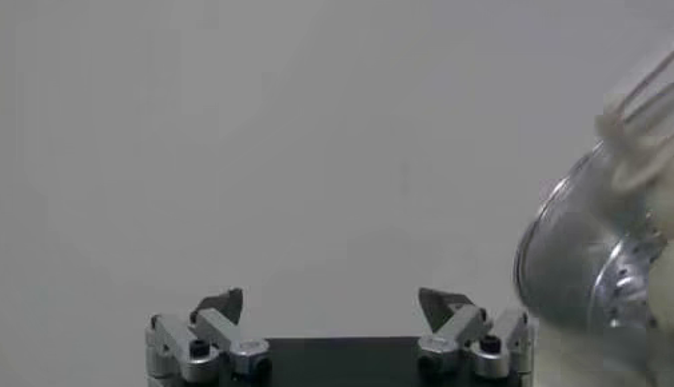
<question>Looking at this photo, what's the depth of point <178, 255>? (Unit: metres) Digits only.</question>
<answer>0.563</answer>
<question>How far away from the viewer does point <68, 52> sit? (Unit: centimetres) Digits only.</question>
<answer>56.2</answer>
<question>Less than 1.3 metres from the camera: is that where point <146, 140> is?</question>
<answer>yes</answer>
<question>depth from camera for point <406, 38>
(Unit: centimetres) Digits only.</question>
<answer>56.6</answer>
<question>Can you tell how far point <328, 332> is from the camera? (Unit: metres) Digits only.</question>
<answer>0.571</answer>
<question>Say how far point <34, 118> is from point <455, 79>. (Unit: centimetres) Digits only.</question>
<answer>55.7</answer>
